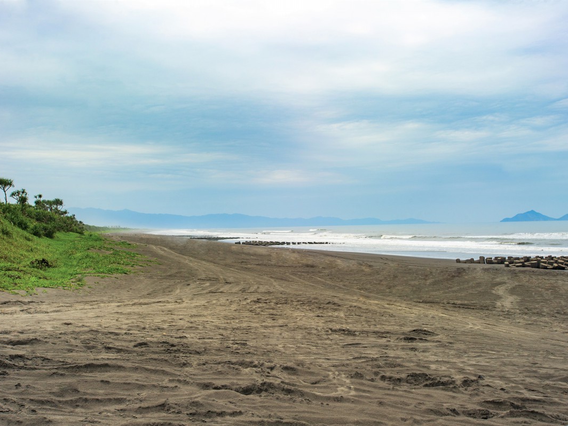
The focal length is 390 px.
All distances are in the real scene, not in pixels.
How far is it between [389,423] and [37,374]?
365cm

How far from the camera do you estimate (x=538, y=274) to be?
51.9 ft

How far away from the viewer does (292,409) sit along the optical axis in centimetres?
394

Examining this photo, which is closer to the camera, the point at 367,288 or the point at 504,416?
the point at 504,416

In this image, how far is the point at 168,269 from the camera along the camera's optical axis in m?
16.0

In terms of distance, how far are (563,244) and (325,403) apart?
40.9m

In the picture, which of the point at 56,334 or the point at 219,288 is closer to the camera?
the point at 56,334

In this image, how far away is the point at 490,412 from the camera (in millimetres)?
4046

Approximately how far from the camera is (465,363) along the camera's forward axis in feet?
18.1

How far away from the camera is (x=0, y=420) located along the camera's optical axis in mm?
3412

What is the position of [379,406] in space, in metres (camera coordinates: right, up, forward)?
(1.00, -2.03, 4.09)

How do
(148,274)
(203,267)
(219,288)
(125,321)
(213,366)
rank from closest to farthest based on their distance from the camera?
(213,366), (125,321), (219,288), (148,274), (203,267)

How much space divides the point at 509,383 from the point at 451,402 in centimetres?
115

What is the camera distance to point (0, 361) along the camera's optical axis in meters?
4.43

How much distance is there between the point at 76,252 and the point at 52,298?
903 cm

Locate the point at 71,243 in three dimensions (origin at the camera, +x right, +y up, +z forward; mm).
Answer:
(-11326, -1623, 21499)

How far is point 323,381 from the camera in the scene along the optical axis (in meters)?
4.65

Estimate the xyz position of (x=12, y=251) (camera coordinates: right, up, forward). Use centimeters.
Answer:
(-899, -127, 1341)

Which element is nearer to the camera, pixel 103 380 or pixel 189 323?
pixel 103 380

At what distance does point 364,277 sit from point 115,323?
11756 millimetres

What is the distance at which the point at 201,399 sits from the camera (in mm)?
4015

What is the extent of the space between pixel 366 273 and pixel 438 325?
9721mm

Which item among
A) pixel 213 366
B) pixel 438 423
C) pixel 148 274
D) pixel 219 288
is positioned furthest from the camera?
pixel 148 274
